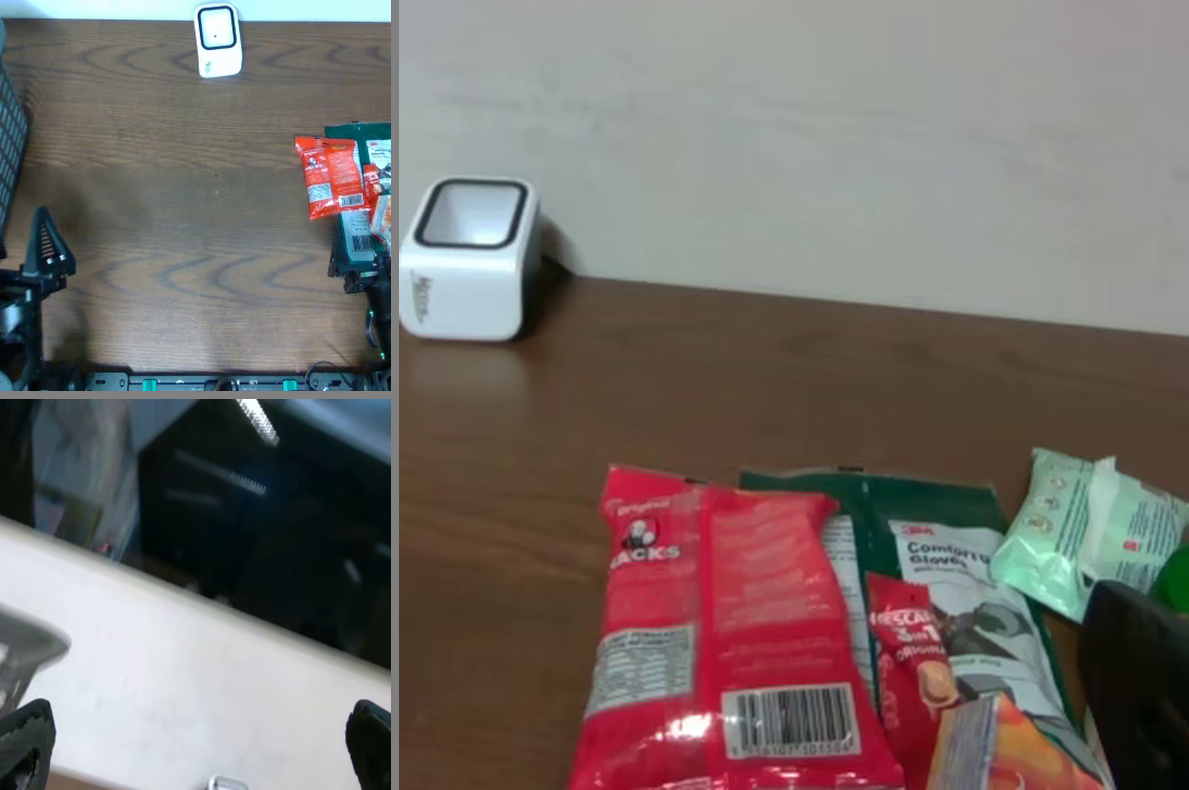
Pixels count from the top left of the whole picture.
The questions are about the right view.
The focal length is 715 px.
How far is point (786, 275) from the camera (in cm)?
60.9
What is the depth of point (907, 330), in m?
0.575
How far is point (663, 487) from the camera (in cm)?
33.8
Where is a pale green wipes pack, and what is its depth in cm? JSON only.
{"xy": [1093, 527], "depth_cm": 33.5}
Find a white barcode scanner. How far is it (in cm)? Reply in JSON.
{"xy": [465, 260], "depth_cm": 48.6}
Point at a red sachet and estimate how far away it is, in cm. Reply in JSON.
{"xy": [916, 637], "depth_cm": 27.8}
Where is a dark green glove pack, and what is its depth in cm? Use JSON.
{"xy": [963, 573], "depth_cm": 32.4}
